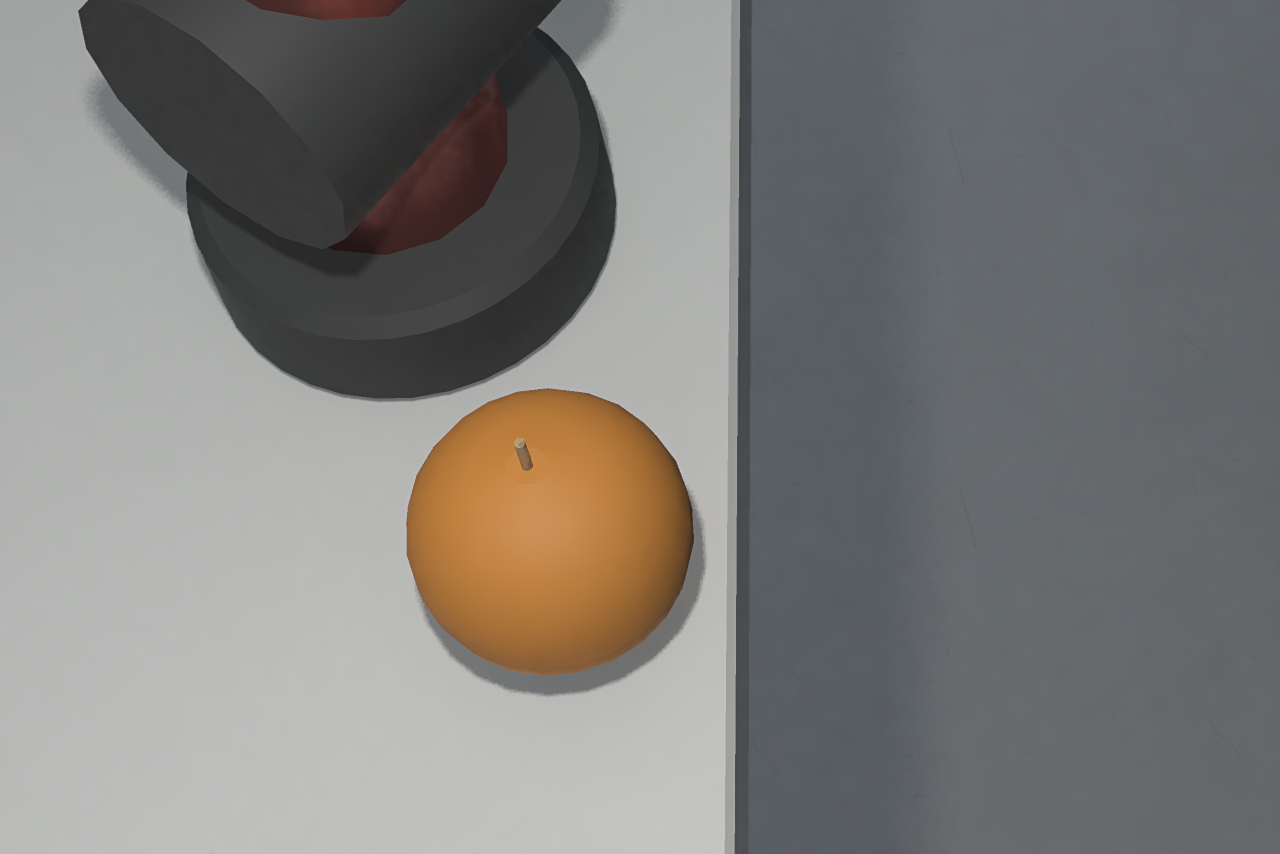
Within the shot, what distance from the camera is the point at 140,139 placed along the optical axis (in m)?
0.90

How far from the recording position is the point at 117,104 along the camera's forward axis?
2.986 feet

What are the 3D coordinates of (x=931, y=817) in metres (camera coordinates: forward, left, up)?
(1.749, -0.145, -0.195)

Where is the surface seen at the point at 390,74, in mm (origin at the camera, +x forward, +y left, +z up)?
(761, 54, 76)

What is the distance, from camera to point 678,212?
0.87 meters

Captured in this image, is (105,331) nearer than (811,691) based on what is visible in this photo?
Yes

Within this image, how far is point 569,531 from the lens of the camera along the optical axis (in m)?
0.76

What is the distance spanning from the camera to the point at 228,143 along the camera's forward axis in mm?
783

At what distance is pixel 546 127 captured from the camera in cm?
84.3

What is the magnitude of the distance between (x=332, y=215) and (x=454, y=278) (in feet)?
0.19

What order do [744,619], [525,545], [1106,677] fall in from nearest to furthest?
1. [525,545]
2. [744,619]
3. [1106,677]

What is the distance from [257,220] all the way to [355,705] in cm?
11.4

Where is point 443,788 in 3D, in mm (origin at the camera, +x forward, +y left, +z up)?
(797, 45, -82)

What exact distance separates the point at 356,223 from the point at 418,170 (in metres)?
0.03

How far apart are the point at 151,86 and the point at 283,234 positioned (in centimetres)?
4.7

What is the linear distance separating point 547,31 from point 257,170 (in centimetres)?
14.1

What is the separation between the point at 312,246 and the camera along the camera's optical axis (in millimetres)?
799

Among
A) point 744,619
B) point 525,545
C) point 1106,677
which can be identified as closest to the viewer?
point 525,545

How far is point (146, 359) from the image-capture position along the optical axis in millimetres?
868

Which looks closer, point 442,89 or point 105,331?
point 442,89

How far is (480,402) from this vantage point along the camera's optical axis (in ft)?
2.78

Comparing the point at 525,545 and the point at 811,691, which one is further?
the point at 811,691

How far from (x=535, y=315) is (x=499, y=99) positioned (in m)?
0.05
